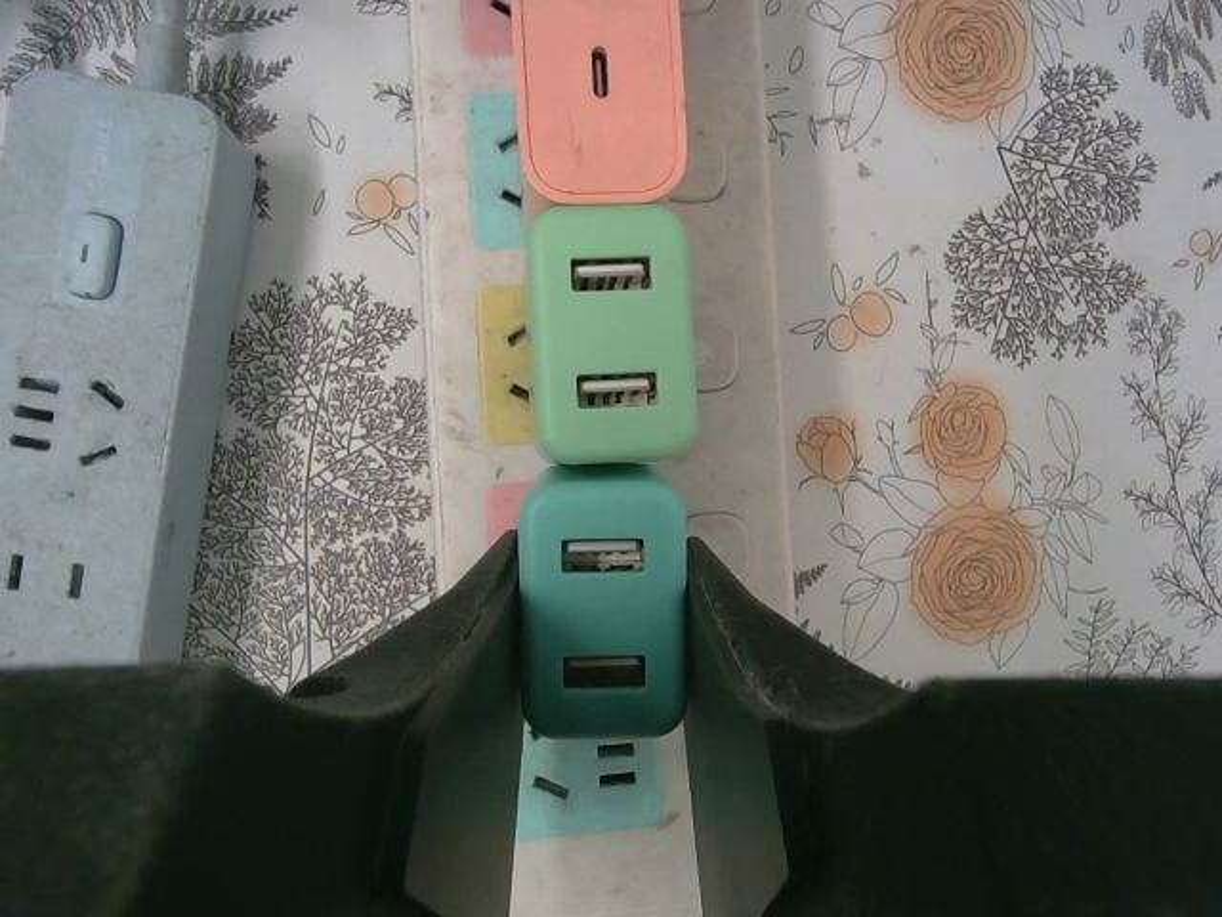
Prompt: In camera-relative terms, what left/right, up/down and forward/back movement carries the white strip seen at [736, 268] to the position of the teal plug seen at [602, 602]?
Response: 3.0 cm to the left, then 6.5 cm down, then 6.0 cm back

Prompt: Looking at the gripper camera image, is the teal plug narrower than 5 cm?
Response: Yes

